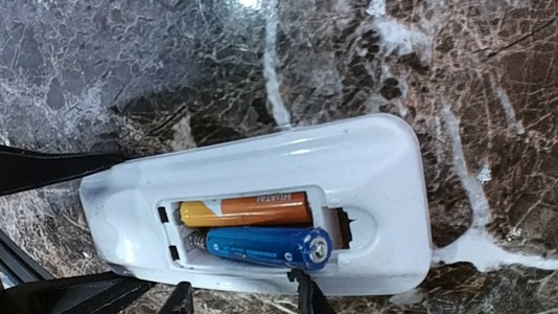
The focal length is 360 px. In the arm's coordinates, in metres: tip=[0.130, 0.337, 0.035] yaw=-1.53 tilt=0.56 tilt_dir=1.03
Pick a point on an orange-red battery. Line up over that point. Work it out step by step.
Orange-red battery: at (278, 208)
Spot straight below the gripper: (255, 285)
Error right in the image ~ 0.007 m
Error up in the image ~ 0.027 m
Image right, in the arm's axes = (cos(yaw), sin(yaw)) = (cos(-1.53), sin(-1.53)) = (0.041, -0.999)
Image up, in the arm's axes = (-sin(yaw), cos(yaw)) = (0.999, 0.041)
Move = error right * image right + error up * image up = 0.007 * (0.041, -0.999) + 0.027 * (0.999, 0.041) = (0.027, -0.006) m
New position = tip + move = (0.130, 0.337) + (0.027, -0.006) = (0.157, 0.331) m
Distance to move = sqrt(0.027**2 + (-0.006)**2) = 0.028 m
Already lined up (within 0.02 m)? 0.028 >= 0.02, so no
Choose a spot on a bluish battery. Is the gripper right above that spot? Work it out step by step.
Bluish battery: at (285, 247)
Spot straight below the gripper: (255, 285)
Error right in the image ~ 0.012 m
Error up in the image ~ 0.020 m
Image right, in the arm's axes = (cos(yaw), sin(yaw)) = (cos(-1.53), sin(-1.53)) = (0.041, -0.999)
Image up, in the arm's axes = (-sin(yaw), cos(yaw)) = (0.999, 0.041)
Move = error right * image right + error up * image up = 0.012 * (0.041, -0.999) + 0.020 * (0.999, 0.041) = (0.020, -0.011) m
New position = tip + move = (0.130, 0.337) + (0.020, -0.011) = (0.150, 0.326) m
Distance to move = sqrt(0.020**2 + (-0.011)**2) = 0.023 m
Lined up (within 0.02 m)? 0.023 >= 0.02, so no
